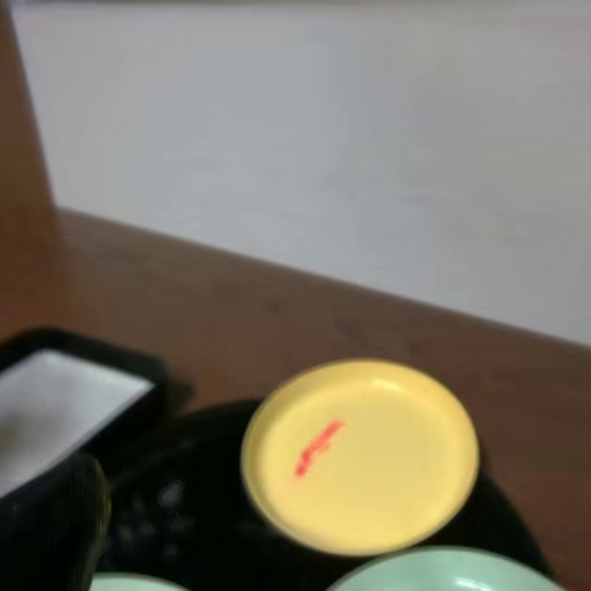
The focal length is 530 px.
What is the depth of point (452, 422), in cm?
44.1
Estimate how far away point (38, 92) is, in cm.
93.5
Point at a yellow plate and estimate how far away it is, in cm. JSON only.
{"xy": [360, 450], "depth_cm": 43.3}
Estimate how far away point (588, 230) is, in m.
0.57
